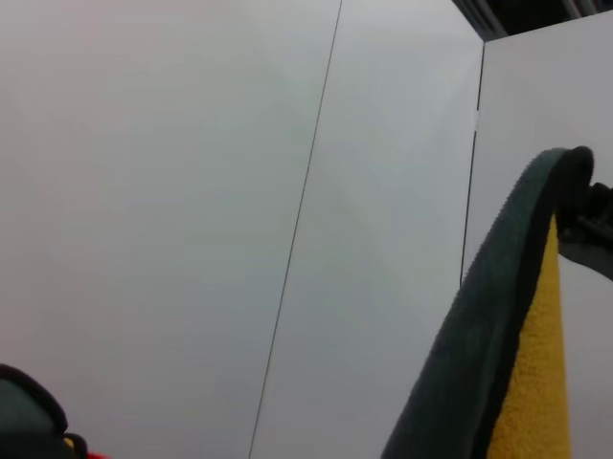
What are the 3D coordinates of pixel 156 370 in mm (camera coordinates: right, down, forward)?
(-125, 120, 510)

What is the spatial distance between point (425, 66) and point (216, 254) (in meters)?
0.597

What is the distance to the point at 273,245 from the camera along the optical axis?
64.5 centimetres

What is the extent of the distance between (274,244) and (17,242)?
277 mm

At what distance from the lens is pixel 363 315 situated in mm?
759

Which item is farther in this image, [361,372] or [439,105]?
[439,105]

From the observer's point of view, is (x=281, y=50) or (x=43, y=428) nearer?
(x=43, y=428)

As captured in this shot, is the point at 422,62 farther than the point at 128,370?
Yes

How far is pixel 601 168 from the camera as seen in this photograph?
3.125 ft

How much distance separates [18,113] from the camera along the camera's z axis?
0.450 metres

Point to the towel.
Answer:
(537, 383)

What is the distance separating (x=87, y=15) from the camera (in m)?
0.507

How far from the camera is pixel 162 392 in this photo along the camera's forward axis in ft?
1.678

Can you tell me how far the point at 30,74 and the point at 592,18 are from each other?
1012mm

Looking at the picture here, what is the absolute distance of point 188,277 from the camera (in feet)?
1.801

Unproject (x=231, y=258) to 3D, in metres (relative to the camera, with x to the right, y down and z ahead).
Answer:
(-0.070, 0.027, 0.594)

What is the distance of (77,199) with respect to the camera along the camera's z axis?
1.561 ft

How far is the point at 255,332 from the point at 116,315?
6.40 inches
